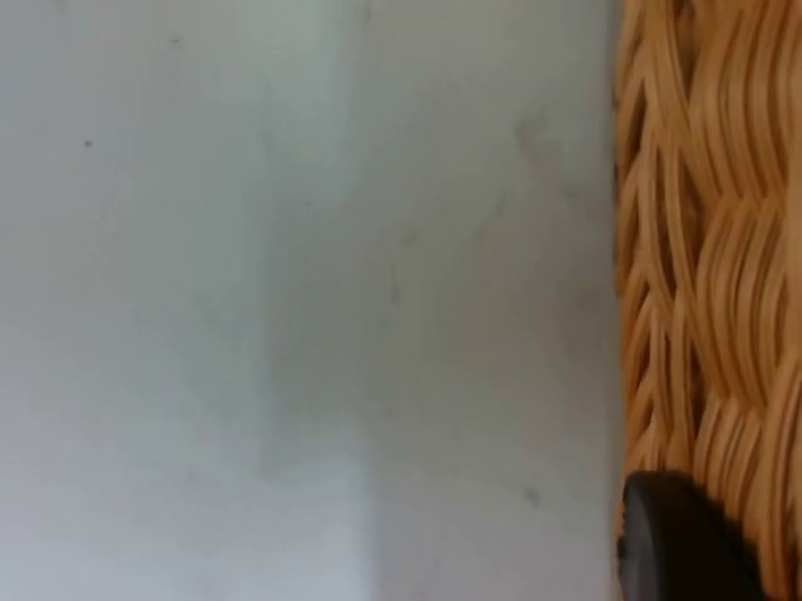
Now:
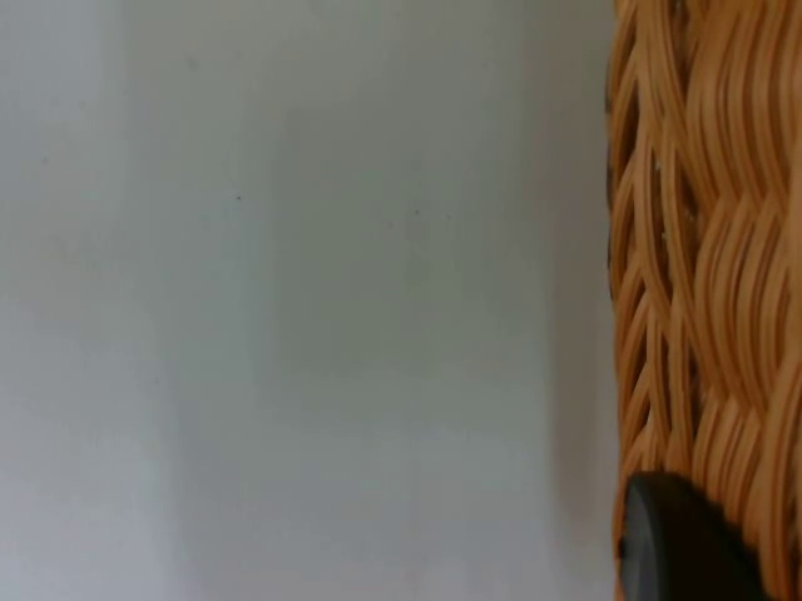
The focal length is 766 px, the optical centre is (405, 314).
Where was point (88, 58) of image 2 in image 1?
out of view
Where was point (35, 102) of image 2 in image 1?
out of view
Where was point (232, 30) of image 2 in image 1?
out of view
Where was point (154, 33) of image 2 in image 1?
out of view
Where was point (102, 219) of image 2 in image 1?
out of view
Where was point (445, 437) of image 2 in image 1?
out of view
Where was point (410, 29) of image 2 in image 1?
out of view
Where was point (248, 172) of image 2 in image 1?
out of view
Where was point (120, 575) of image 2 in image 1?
out of view
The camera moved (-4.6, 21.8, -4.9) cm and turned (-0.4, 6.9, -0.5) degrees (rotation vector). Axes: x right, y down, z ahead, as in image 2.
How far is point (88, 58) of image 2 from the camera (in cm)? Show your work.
In image 1: out of view, so can't triangulate
Depth ≈ 17.2 cm
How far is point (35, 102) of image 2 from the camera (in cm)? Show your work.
In image 1: out of view, so can't triangulate
Depth ≈ 16.9 cm
